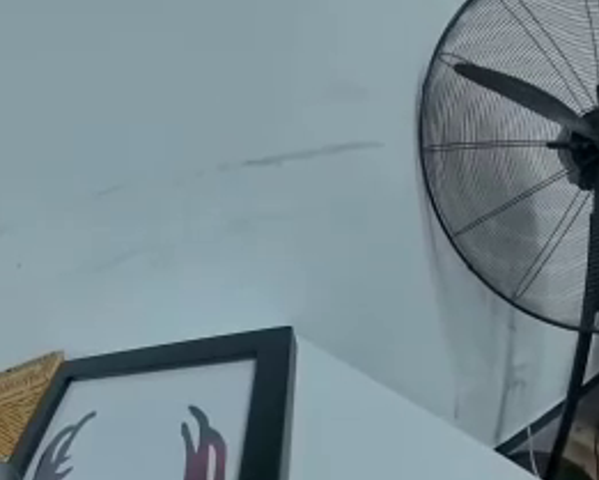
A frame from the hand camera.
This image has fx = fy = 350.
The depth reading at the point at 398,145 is 72.5cm.
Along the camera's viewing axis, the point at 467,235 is 74.7cm out.
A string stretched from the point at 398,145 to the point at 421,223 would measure 16.9cm.
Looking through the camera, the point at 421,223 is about 76.0cm away.
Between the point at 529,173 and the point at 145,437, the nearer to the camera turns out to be the point at 145,437.
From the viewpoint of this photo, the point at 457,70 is 68.7cm away.
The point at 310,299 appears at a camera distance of 65.8cm.
